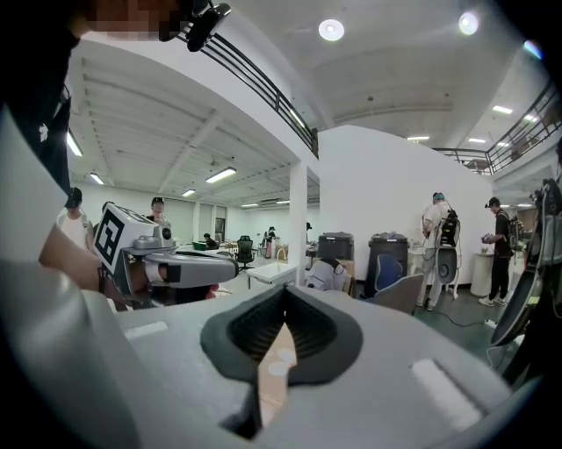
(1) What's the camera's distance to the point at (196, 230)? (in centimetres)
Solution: About 476.2 centimetres.
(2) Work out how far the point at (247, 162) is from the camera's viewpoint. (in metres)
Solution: About 2.883 metres.
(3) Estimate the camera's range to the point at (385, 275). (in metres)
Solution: About 1.264 metres.
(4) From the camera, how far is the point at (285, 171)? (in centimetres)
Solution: About 298.7 centimetres.
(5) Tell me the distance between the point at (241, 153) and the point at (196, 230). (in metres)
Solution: About 3.844 metres.
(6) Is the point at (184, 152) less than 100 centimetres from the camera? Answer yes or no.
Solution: No.
